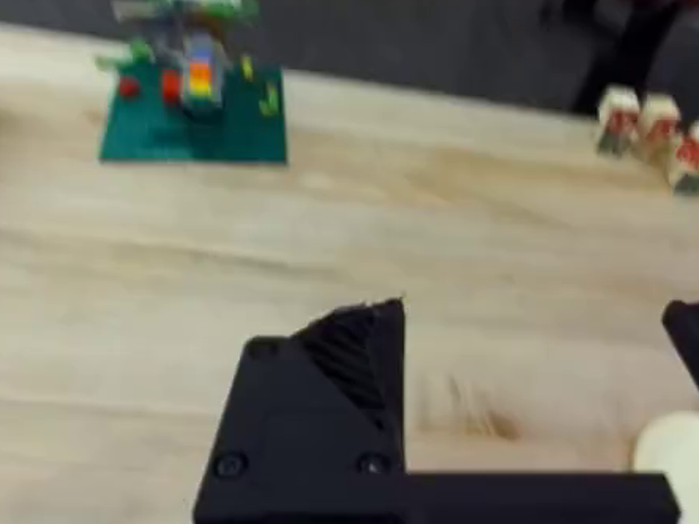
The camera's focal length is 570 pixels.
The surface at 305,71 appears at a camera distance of 225.4 centimeters.
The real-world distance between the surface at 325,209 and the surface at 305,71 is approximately 187.2 centimeters.
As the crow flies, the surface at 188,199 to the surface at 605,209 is 39.6 centimeters.
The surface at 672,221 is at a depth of 55.6 centimeters.
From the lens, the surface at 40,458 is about 36.1 centimeters away.
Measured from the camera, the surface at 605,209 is 55.6 centimeters away.
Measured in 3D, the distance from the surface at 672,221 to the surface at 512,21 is 249.8 centimeters.
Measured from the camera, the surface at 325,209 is 51.8 centimeters away.
